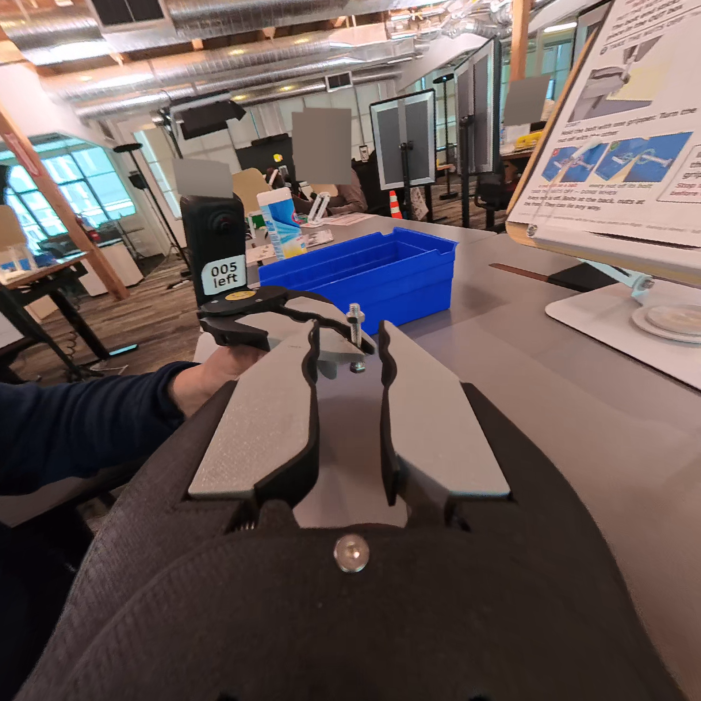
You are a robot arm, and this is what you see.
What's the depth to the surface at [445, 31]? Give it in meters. roughly 4.94 metres
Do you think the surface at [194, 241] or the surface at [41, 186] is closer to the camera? the surface at [194, 241]
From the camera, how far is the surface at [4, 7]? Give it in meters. roughly 2.89 metres
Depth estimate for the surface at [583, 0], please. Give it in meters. roughly 4.26 metres
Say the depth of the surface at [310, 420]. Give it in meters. roughly 0.08 metres
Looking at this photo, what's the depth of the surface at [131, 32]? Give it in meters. roughly 3.06 metres
